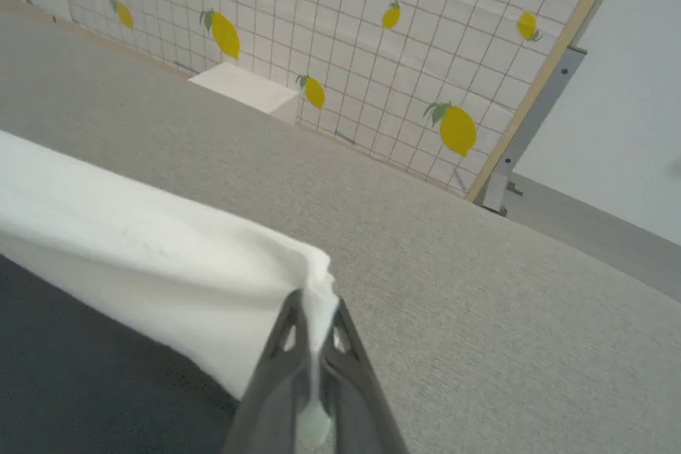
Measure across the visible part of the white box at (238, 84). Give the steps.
True span: about 24.8 cm
Edges: (205, 70), (298, 109)
Span in the image = sqrt((298 - 205)^2 + (109 - 70)^2) = 101 px
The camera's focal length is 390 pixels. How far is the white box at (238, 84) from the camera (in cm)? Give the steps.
Depth = focal length * true span / span in the image = 390 * 24.8 / 101 = 95.8 cm
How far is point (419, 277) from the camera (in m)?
0.297
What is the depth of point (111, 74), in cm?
43.1
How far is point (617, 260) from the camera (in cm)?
97.5
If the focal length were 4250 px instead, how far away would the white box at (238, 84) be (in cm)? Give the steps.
Depth = focal length * true span / span in the image = 4250 * 24.8 / 101 = 1043.6 cm
